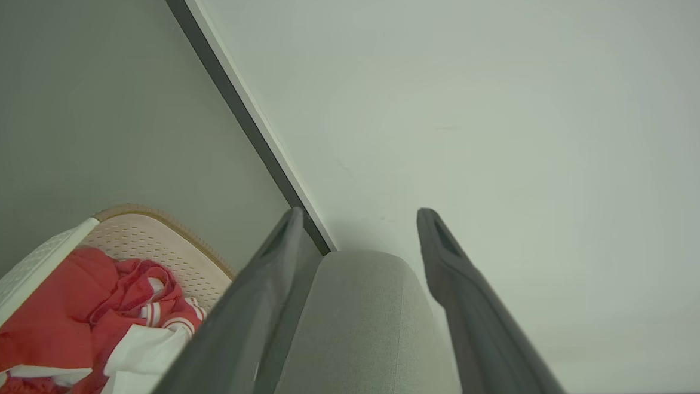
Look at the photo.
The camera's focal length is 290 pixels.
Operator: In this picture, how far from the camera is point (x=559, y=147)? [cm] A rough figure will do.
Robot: Maybe 61 cm.
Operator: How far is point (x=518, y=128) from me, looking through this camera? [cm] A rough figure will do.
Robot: 61 cm or so.
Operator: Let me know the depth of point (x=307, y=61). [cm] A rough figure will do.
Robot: Estimated at 61 cm.
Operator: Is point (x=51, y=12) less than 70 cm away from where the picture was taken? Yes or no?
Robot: Yes.
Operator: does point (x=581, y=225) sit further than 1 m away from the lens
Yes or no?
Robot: No.
